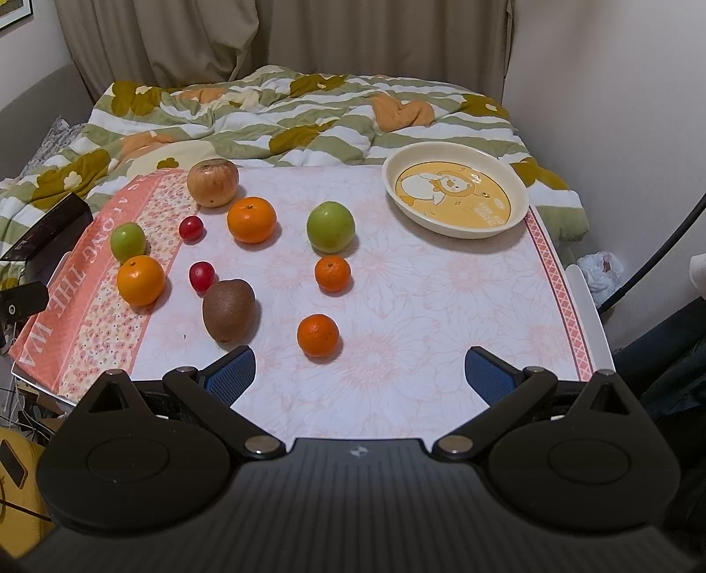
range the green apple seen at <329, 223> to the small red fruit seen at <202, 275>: 15 cm
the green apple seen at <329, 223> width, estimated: 5 cm
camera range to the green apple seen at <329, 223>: 34 cm
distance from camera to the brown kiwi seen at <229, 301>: 28 cm
